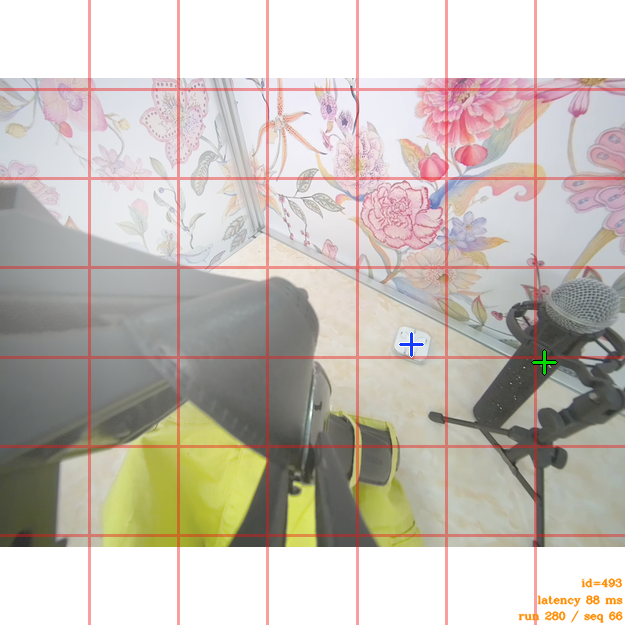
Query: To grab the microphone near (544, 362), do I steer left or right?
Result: Right.
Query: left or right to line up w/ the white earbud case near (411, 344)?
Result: Right.
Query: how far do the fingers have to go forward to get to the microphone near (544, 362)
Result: 6.7 inches.
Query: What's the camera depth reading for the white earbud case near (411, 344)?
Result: 18.7 inches.
